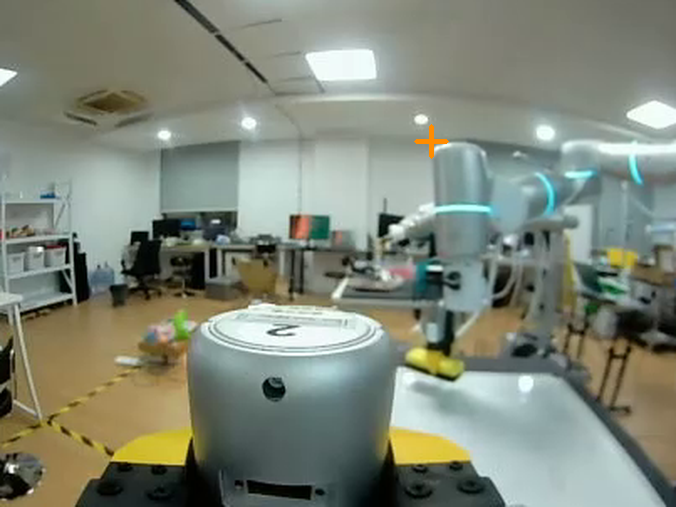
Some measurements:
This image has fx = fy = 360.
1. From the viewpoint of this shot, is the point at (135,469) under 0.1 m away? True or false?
true
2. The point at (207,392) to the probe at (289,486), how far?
0.03 m
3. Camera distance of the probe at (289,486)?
0.07 m
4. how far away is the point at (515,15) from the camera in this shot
1.92 m
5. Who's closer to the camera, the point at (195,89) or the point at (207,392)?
the point at (207,392)
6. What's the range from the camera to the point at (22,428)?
1.18 m
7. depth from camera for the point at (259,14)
2.14 m
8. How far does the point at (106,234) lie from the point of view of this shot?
4.70 m
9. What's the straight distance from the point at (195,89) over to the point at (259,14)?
1.66 m
